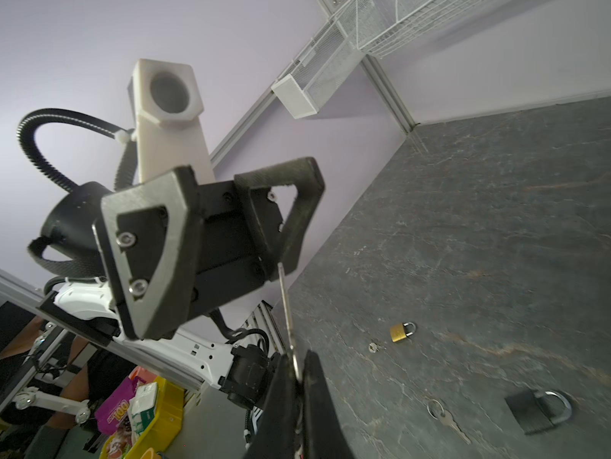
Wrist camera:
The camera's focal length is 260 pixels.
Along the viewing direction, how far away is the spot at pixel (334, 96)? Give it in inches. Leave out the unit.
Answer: 30.0
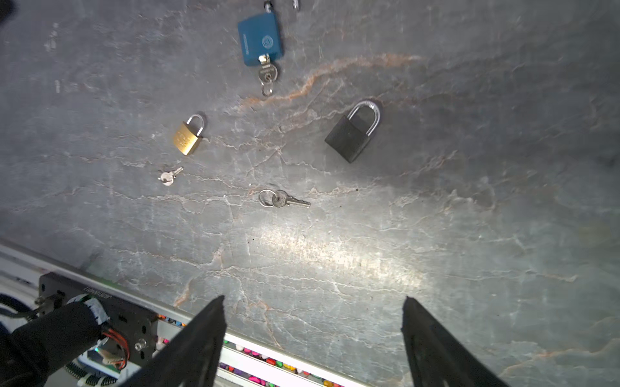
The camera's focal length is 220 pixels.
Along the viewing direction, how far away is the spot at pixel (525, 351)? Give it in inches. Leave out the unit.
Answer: 7.5
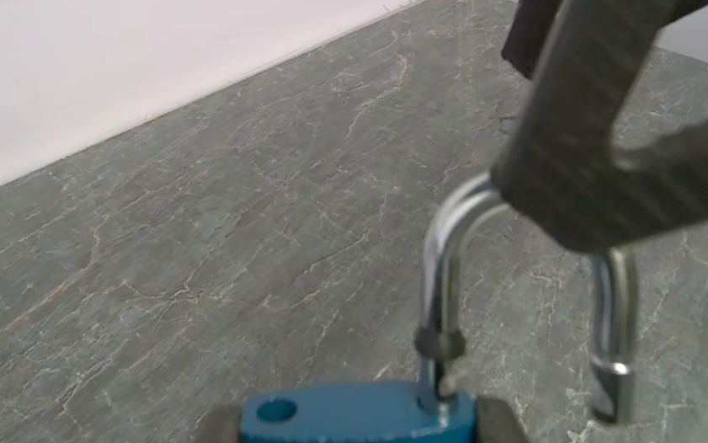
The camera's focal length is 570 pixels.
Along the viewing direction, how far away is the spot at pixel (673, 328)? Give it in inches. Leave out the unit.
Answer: 15.3
